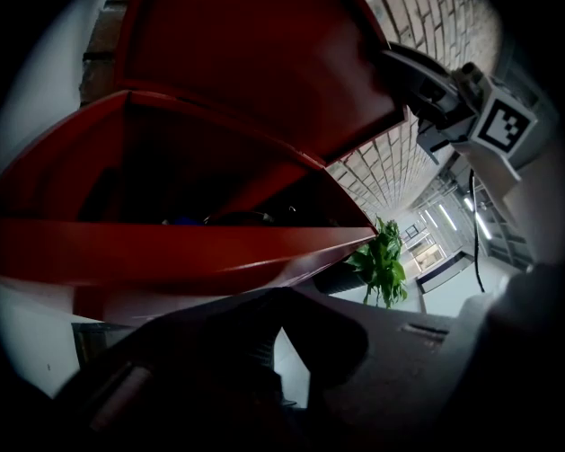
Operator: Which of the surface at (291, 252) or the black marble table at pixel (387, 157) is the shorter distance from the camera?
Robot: Can't see any black marble table
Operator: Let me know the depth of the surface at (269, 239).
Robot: 6.0 cm
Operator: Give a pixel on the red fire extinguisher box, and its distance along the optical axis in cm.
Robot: (176, 252), 3.5 cm
